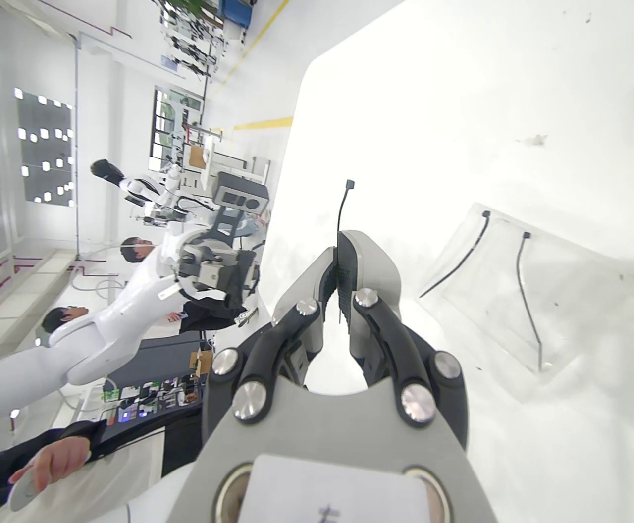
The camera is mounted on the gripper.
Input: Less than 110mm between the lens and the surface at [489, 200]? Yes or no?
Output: No.
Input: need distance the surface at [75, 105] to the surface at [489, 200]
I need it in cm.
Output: Roughly 729.0cm.
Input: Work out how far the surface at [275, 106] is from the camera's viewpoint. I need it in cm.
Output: Roughly 275.5cm.
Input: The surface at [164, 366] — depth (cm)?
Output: Roughly 392.2cm.
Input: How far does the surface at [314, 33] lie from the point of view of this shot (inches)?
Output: Roughly 82.1in.
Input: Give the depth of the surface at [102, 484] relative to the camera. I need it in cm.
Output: Roughly 56.6cm.
